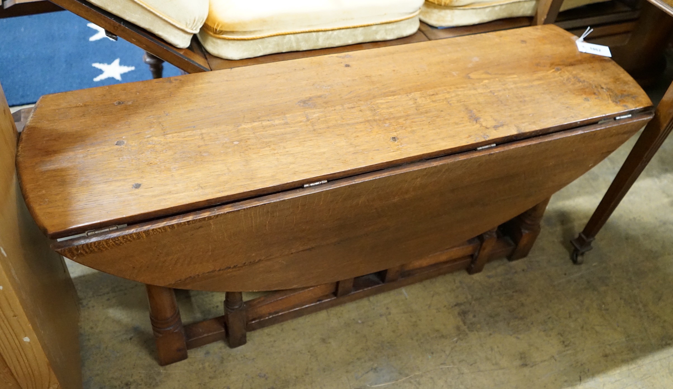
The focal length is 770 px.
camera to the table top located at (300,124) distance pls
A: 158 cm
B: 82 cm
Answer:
A
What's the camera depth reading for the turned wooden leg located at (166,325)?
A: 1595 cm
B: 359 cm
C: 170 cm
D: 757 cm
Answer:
C
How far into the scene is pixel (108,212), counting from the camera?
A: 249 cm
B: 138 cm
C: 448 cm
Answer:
B
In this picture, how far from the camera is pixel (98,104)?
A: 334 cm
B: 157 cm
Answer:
B
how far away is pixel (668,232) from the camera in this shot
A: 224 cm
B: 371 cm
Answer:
A
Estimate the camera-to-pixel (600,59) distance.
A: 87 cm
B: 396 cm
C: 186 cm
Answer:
C
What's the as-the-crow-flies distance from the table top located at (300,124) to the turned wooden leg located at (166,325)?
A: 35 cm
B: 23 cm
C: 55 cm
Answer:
C
